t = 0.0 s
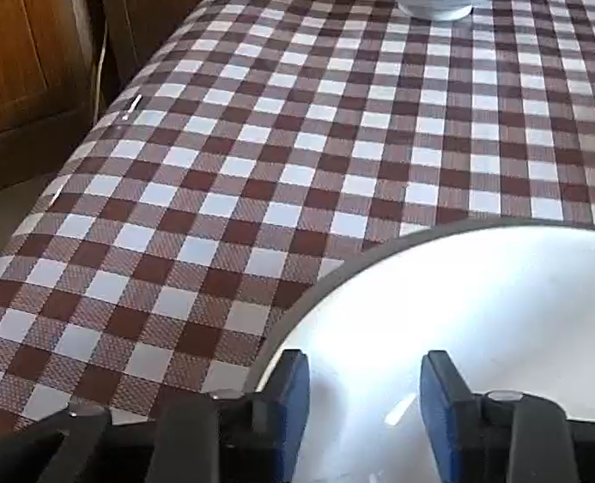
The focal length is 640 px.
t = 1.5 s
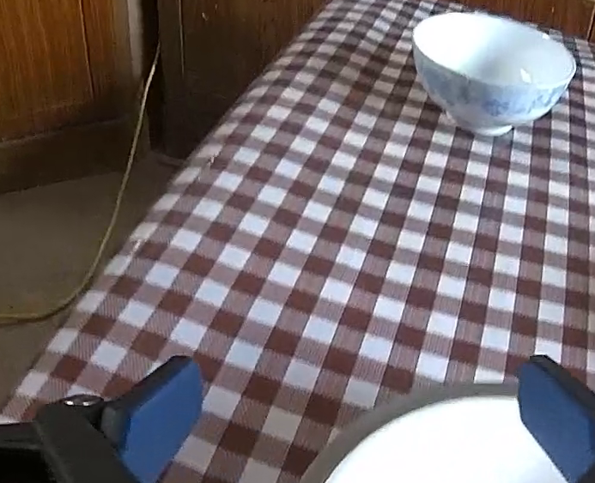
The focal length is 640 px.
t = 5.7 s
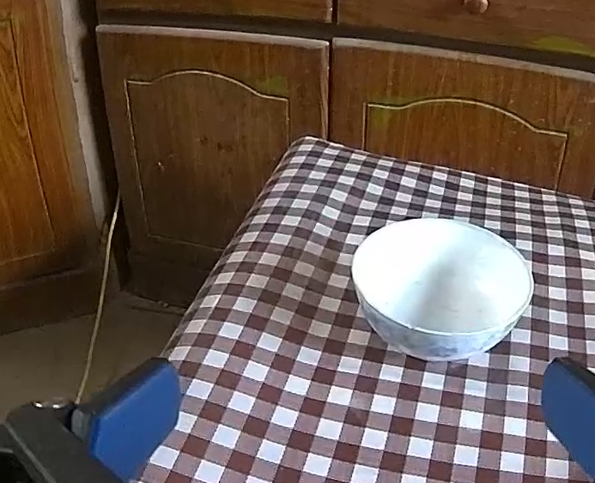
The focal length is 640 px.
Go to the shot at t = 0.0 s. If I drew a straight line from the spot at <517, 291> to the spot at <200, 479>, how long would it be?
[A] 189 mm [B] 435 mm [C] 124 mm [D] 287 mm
C
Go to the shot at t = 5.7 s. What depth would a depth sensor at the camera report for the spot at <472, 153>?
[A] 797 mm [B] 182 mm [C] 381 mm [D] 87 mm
A
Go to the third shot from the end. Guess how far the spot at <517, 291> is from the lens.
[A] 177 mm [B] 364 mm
A
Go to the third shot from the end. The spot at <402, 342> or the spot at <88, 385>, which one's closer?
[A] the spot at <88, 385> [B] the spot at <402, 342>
B
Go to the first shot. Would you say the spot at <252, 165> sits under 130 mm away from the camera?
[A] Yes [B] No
B
